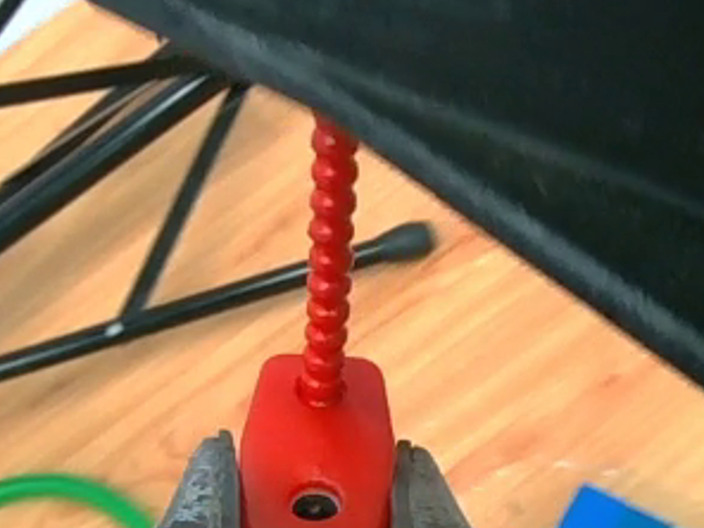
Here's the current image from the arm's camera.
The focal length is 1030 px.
Tell me how far into the scene point <448, 93> sits, measured from the camera. No need to be exact. Say it as you would aloud. -> three inches
Is point <462, 234> more distant from the camera than 40 inches? -> no
depth of point <443, 67>
No need to be exact. Say it as you would aloud. -> three inches
